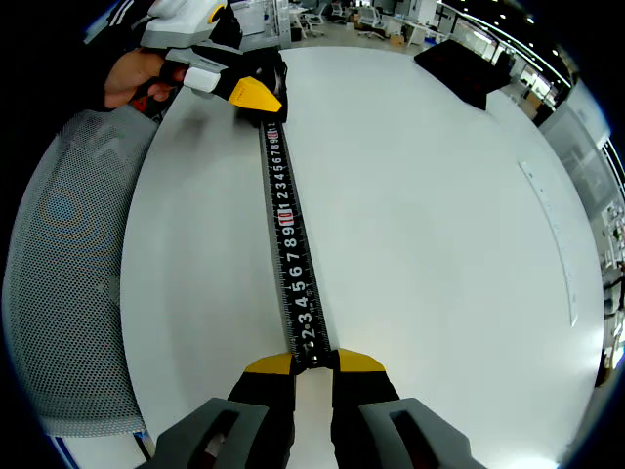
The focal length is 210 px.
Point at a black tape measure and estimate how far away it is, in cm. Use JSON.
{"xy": [305, 322], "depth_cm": 11.3}
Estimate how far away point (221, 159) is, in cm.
18.4
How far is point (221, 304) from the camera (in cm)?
13.7
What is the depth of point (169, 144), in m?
0.206
